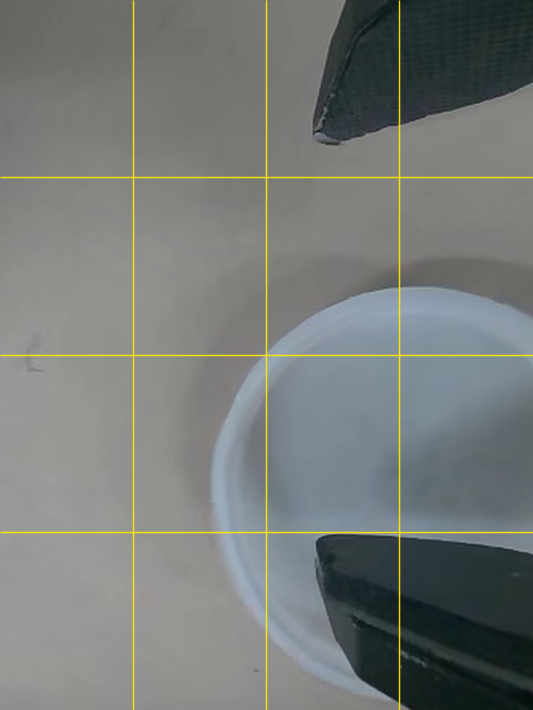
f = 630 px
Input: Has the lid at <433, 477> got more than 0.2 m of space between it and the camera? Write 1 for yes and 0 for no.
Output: 0
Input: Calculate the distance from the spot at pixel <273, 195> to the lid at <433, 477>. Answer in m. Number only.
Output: 0.06
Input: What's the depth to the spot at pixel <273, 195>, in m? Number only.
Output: 0.12
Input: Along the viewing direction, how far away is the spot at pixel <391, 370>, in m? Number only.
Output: 0.11
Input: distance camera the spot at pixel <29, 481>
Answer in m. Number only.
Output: 0.12
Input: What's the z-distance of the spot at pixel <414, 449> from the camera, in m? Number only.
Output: 0.11
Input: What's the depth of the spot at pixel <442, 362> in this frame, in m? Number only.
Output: 0.11
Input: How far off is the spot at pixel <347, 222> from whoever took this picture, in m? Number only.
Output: 0.12
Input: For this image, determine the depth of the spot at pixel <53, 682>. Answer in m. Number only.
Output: 0.12
